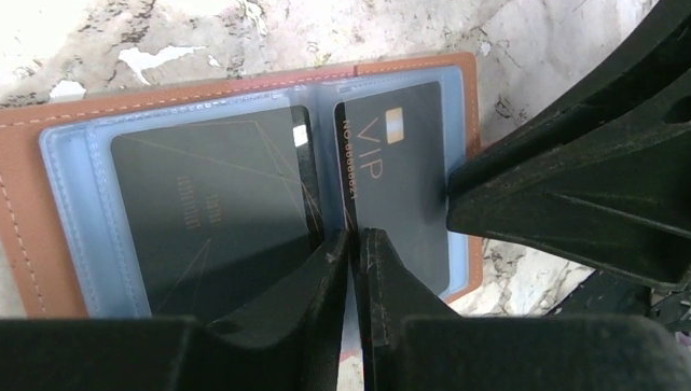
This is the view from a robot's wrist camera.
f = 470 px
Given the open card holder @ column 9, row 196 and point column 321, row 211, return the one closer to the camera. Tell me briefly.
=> Closer: the open card holder @ column 9, row 196
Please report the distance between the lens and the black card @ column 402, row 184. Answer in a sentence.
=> It's roughly 16.3 centimeters from the lens.
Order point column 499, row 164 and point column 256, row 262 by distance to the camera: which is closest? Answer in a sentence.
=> Pretty sure it's point column 256, row 262.
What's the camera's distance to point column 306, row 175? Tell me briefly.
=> Estimated at 14.5 centimeters.
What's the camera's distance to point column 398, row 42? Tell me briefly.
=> 16.5 centimeters or so.
